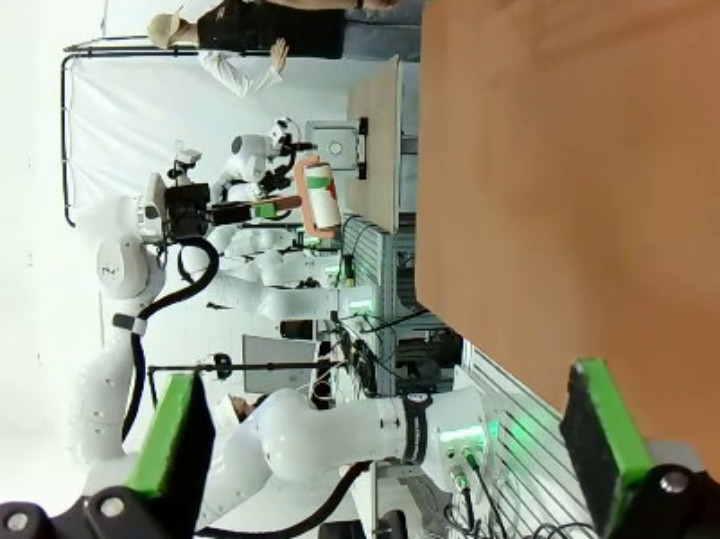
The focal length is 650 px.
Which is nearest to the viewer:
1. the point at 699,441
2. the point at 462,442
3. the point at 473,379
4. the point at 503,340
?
the point at 699,441

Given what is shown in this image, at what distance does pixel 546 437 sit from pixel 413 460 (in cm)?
27.3

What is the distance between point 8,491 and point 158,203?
109.03 inches

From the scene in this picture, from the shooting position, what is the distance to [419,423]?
1071 mm

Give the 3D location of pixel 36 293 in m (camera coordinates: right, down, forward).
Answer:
(-1.694, 0.148, 3.128)

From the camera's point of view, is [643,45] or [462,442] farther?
[462,442]

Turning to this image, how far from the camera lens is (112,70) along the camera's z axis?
299.8cm

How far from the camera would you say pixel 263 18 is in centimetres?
250.7

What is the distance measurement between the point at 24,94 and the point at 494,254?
9.679ft

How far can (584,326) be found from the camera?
649mm

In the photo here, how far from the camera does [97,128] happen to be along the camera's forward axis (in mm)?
3036

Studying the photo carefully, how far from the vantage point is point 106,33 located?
118.41 inches

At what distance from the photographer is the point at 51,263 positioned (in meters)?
3.12

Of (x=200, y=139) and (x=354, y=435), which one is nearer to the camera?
(x=354, y=435)

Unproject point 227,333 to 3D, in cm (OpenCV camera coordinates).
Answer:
(-68.4, 33.2, 329.9)

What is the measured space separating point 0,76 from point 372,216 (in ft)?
7.34

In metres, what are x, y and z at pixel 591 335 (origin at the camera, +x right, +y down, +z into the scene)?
(0.235, 0.069, 0.632)

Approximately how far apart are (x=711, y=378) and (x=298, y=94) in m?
2.94

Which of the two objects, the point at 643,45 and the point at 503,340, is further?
the point at 503,340

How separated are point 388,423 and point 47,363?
107.69 inches

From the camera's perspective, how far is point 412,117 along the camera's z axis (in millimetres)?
1877

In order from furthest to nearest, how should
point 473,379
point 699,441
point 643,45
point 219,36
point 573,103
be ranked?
point 219,36 → point 473,379 → point 573,103 → point 643,45 → point 699,441

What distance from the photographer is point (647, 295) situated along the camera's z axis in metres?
0.53
